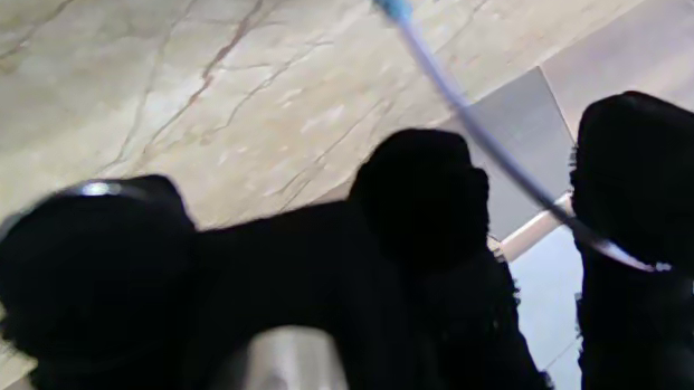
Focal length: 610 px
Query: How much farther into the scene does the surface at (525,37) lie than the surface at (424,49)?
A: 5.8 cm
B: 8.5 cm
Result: B
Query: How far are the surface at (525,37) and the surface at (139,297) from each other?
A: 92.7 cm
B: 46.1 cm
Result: B
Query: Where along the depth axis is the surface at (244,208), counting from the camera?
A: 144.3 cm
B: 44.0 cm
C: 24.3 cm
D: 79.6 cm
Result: B
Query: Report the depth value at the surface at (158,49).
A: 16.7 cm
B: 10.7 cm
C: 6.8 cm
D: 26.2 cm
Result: D
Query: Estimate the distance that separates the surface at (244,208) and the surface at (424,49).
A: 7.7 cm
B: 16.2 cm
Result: B
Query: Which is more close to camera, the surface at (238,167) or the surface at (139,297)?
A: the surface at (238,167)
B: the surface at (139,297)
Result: B
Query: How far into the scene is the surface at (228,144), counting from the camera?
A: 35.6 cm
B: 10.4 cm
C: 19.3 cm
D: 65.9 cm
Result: A
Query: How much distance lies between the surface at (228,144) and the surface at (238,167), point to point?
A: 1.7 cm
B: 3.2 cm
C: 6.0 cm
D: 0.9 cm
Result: B
